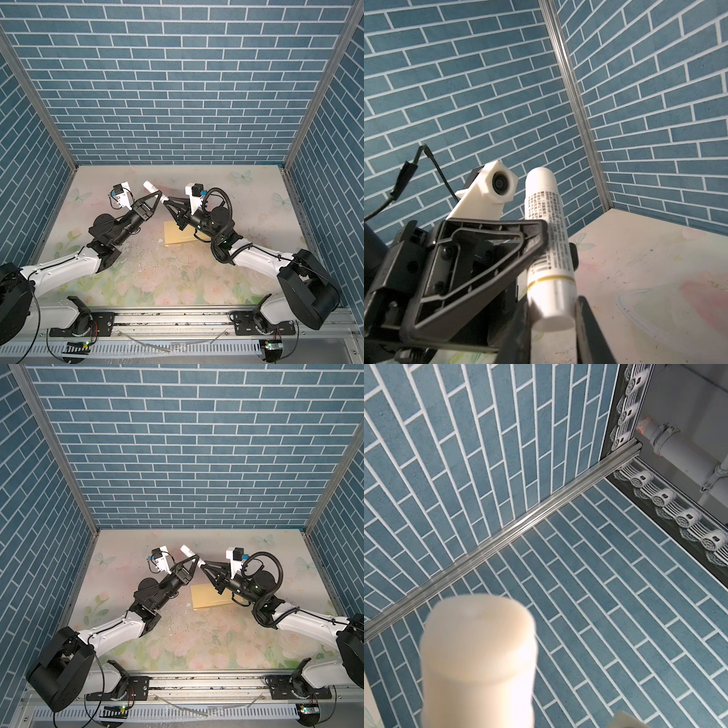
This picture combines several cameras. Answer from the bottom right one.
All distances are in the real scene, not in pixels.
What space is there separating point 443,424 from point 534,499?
0.375m

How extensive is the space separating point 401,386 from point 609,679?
0.669 m

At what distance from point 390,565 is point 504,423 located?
383mm

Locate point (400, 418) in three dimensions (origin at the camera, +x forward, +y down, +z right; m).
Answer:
(0.472, -0.189, -0.234)

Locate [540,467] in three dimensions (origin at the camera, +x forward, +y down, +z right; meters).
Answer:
(0.799, -0.175, -0.024)

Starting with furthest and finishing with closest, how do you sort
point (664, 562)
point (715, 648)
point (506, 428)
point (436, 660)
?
point (664, 562), point (715, 648), point (506, 428), point (436, 660)

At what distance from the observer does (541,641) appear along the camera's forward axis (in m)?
0.741

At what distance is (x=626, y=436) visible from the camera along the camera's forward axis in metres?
0.971

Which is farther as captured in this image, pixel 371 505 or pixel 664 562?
pixel 664 562

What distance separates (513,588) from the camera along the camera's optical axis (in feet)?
2.644

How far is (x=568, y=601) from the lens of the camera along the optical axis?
78.9 cm

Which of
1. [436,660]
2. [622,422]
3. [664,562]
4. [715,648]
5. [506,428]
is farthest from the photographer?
[622,422]

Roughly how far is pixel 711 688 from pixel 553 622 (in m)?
0.345

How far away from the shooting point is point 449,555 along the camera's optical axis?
2.564 feet

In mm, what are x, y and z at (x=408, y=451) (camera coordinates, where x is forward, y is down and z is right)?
(514, -154, -243)

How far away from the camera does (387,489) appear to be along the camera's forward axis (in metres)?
0.528

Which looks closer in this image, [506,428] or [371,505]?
[371,505]

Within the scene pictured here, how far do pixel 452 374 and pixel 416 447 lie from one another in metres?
0.120

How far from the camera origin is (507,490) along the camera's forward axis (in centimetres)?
77.1

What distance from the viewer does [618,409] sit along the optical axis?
85.1 centimetres

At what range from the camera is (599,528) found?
0.889 m

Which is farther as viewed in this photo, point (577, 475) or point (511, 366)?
point (577, 475)

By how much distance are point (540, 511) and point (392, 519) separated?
0.433 metres
